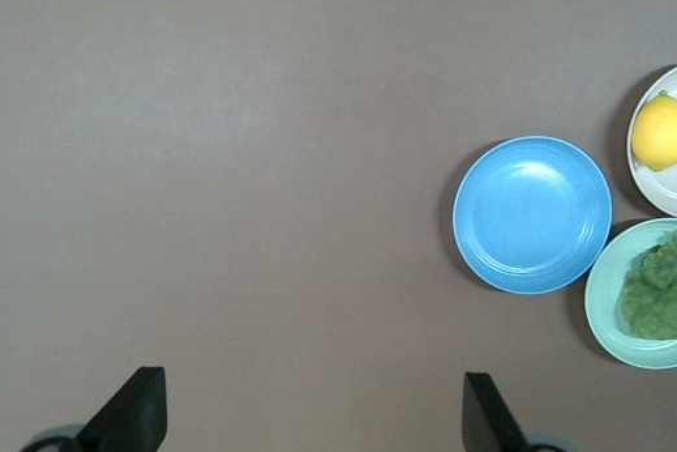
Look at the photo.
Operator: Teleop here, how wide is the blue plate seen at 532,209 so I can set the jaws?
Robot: About 0.194 meters.
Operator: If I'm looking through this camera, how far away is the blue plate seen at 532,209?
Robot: Maybe 0.639 meters.
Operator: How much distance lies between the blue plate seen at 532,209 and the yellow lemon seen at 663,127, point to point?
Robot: Looks like 0.171 meters.
